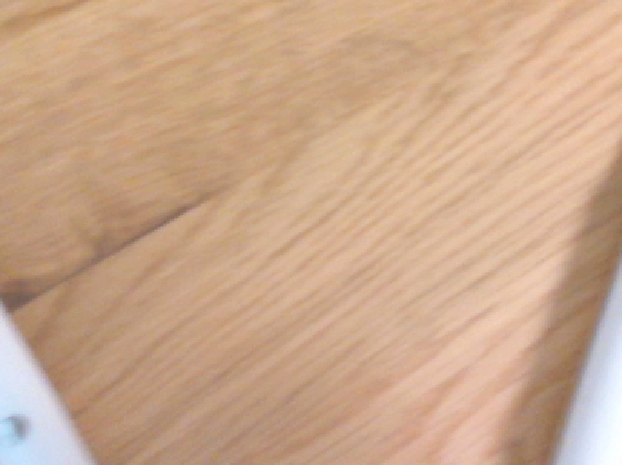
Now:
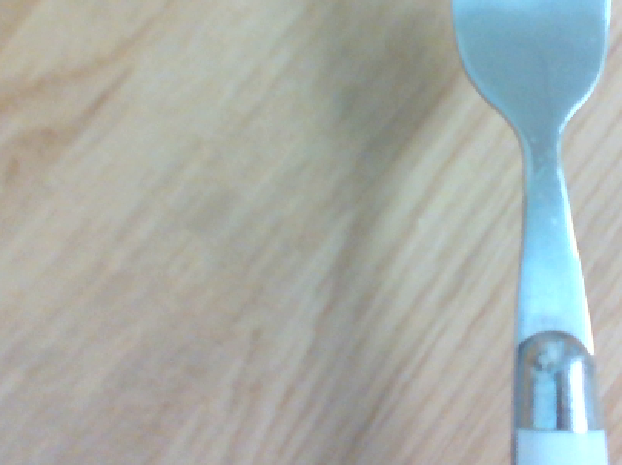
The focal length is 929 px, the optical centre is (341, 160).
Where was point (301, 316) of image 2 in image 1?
[501, 59]
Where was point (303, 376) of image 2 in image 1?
[486, 103]
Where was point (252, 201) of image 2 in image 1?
out of view
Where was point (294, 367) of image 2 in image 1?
[481, 93]
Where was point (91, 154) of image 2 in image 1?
out of view
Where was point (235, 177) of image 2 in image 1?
out of view
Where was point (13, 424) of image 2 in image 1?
[260, 42]
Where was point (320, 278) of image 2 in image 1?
[525, 38]
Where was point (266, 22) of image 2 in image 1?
out of view
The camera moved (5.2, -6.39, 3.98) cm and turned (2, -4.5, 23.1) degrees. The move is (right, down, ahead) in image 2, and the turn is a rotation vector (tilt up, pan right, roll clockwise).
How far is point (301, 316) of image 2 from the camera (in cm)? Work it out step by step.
In image 1: (501, 59)
Lens distortion: small
Without the rotation = (501, 59) rotated by (-2, 4.5, -23.1) degrees = (528, 20)
Disparity in y = 20 - 316 = -296 px
Pixels from centre = 20 - 160 = -140 px
Depth = (focal length * move down - pixels from centre * move ahead) / disparity = (929 * (-6.39) - (-140) * 3.98) / (-296) = (-5936.31 - (-557.2)) / (-296) = -5379.11 / (-296) = 18.2 cm
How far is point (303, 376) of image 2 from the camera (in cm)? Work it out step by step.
In image 1: (486, 103)
Lens distortion: small
Without the rotation = (486, 103) rotated by (-2, 4.5, -23.1) degrees = (531, 67)
Disparity in y = 67 - 376 = -309 px
Pixels from centre = 67 - 160 = -93 px
Depth = (focal length * move down - pixels from centre * move ahead) / disparity = (929 * (-6.39) - (-93) * 3.98) / (-309) = (-5936.31 - (-370.14)) / (-309) = -5566.17 / (-309) = 18.0 cm
